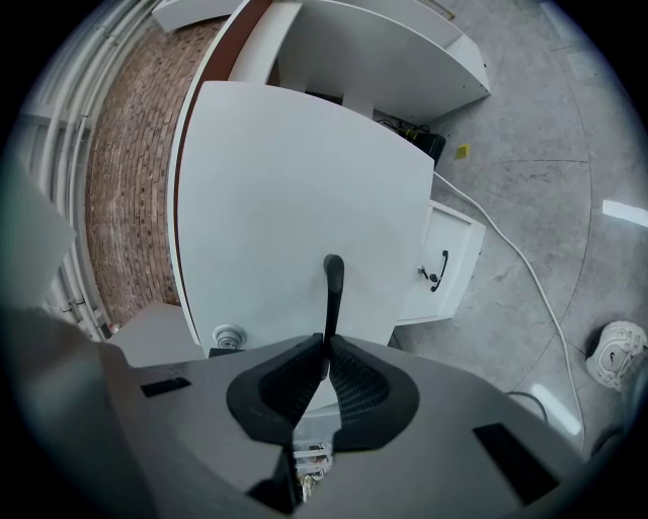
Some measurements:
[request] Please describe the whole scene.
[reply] The view looks down past a gripper at a white piece of furniture with a flat top, with open shelving beyond it and a small white panel with a black handle beside it. A brick wall and white pipes are on the left. On the right is a grey floor with a white cable across it and someone's shoe near the edge.
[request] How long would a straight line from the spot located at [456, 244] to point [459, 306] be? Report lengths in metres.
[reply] 0.246 m
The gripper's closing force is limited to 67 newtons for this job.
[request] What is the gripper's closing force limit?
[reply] 67 newtons
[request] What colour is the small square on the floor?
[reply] The small square on the floor is yellow.
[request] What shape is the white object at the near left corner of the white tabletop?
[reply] Round
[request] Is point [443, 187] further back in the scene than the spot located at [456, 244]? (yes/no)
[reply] yes
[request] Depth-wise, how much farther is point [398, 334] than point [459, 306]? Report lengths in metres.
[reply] 0.315 m
